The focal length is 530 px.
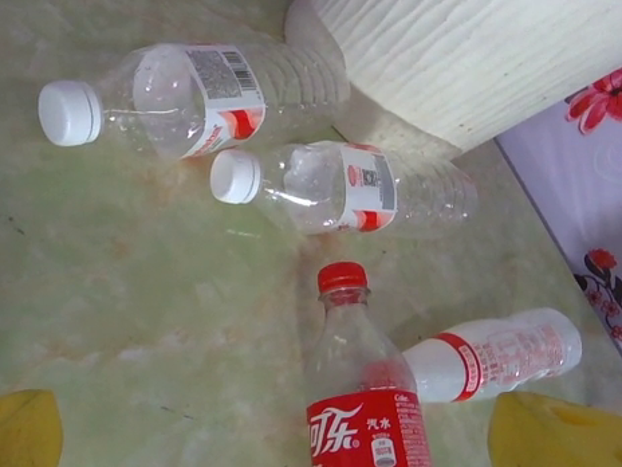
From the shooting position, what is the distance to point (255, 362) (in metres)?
0.30

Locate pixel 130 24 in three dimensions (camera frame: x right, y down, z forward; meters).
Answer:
(-0.127, -0.147, 0.357)

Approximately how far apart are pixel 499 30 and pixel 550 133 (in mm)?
390

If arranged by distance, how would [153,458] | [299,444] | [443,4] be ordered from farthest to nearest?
[443,4]
[299,444]
[153,458]

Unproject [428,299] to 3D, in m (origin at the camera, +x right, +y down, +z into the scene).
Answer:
(0.095, 0.054, 0.442)

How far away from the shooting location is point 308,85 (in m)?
0.36

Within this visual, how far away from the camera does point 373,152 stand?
0.37 metres

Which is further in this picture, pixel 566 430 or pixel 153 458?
pixel 153 458

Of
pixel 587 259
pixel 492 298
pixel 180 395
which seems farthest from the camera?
pixel 587 259

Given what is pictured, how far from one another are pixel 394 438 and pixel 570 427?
19.6cm

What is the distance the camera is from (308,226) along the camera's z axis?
34.7cm

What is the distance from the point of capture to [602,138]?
2.203 feet

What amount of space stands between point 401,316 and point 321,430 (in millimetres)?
155

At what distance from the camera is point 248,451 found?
0.27 m

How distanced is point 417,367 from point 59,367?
0.21 meters

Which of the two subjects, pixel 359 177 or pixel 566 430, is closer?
pixel 566 430

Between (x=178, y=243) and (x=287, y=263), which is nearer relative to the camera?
(x=178, y=243)

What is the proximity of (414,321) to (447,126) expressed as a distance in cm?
16.1

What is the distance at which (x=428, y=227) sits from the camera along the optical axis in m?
0.41

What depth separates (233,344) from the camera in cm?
29.7

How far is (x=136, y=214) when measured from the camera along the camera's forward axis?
29.2cm

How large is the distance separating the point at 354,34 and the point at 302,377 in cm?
26.0

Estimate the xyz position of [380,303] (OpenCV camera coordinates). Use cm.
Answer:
(5.1, 5.2, 39.9)
